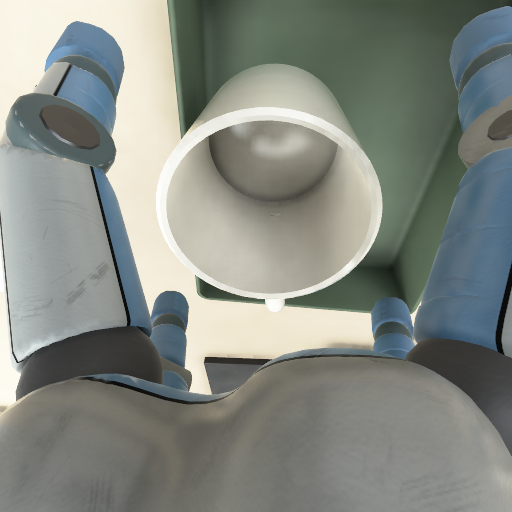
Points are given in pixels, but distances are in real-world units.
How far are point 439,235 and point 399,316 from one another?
0.118 m

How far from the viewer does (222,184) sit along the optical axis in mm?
206

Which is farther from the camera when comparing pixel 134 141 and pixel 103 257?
pixel 134 141

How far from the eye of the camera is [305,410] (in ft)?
0.101

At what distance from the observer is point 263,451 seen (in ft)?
0.096

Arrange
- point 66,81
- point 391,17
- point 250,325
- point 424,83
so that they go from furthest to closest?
point 250,325
point 424,83
point 391,17
point 66,81

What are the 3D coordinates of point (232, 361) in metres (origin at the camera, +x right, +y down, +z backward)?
(-0.035, 0.158, -0.480)

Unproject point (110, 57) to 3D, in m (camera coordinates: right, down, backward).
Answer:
(-0.046, -0.063, -0.102)

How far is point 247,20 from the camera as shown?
0.702 ft

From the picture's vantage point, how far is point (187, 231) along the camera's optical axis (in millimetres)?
152

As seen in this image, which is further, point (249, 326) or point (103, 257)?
point (249, 326)

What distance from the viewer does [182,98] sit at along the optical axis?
0.187 metres

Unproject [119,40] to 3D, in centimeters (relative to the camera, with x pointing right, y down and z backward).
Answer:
(-9.8, -15.5, -23.0)

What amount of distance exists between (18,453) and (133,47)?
0.269m

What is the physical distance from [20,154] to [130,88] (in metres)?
0.223

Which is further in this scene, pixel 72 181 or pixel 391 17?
pixel 391 17

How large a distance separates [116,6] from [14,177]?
224mm

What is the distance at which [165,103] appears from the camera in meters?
0.255

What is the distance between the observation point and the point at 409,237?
306mm

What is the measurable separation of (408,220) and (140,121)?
25.6 cm

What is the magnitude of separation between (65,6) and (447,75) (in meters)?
0.269

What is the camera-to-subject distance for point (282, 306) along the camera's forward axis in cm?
18.2

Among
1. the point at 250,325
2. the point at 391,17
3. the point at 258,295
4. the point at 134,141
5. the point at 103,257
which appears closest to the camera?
the point at 103,257
